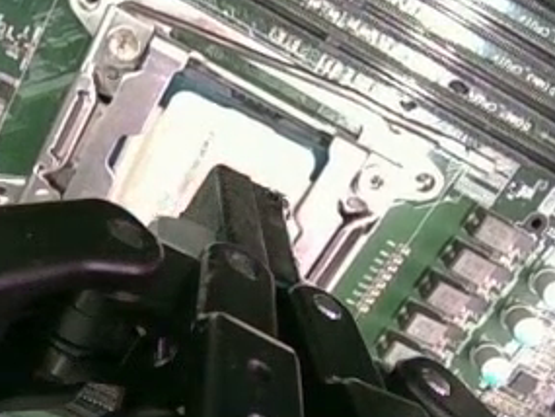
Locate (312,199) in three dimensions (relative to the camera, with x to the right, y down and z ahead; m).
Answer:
(0.008, -0.002, 0.197)

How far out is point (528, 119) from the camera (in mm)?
199

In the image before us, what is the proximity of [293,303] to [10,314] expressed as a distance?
0.167 feet

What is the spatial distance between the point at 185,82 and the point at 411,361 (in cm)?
9.3

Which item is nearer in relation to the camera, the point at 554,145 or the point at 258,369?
the point at 258,369

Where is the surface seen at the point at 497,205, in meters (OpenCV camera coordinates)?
(0.057, 0.000, 0.209)

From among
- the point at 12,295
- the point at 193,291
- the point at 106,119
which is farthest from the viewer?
the point at 106,119

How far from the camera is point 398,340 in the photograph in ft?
0.710

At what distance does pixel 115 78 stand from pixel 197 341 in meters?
0.109

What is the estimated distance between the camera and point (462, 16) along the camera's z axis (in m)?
0.190

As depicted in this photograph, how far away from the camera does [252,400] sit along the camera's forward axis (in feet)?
0.280

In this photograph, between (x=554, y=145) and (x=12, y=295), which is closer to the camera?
(x=12, y=295)

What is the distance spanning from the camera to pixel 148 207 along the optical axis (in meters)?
0.195

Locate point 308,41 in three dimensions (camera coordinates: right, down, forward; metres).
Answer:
(0.007, -0.040, 0.190)

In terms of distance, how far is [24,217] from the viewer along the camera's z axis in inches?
3.92

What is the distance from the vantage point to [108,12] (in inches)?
7.12

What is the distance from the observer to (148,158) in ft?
0.626

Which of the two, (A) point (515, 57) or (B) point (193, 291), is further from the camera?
(A) point (515, 57)

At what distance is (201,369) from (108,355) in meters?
0.025

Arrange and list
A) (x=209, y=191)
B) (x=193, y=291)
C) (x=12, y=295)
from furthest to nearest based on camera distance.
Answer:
1. (x=209, y=191)
2. (x=193, y=291)
3. (x=12, y=295)

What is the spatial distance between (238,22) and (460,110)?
0.193 feet

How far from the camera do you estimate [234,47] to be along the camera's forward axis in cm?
18.8

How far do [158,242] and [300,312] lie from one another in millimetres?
26
